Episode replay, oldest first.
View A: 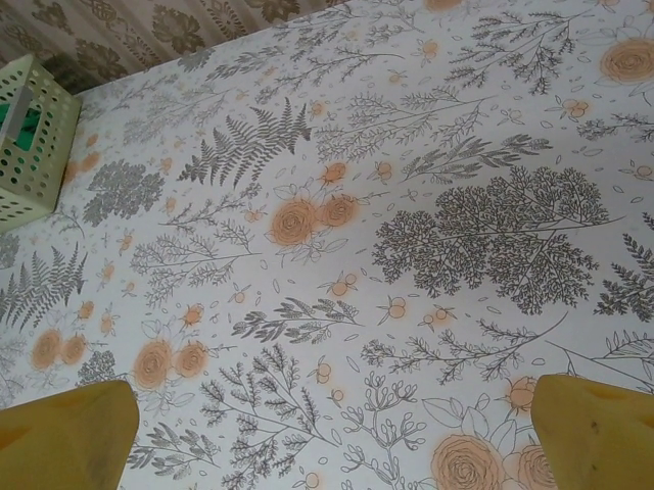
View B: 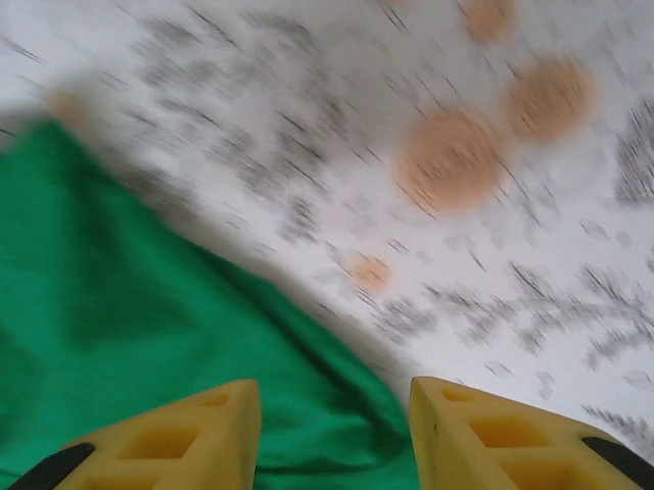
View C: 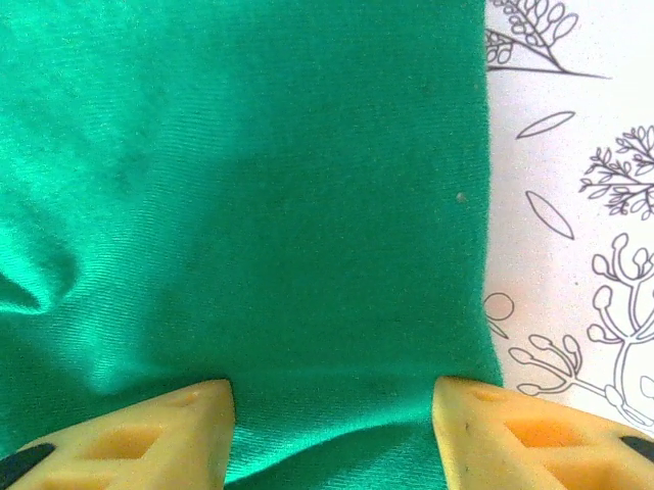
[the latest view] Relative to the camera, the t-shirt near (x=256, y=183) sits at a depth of 84 mm.
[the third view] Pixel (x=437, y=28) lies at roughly 75 mm from the camera.
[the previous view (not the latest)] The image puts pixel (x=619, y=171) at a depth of 145 mm.
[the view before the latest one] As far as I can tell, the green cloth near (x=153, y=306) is 149 mm from the camera.
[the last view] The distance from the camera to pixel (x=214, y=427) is 80 mm.
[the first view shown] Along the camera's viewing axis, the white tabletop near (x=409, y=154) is 327 mm out.
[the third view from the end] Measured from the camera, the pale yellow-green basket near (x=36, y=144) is 498 mm away.
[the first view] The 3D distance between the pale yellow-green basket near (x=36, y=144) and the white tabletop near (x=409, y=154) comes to 471 mm.
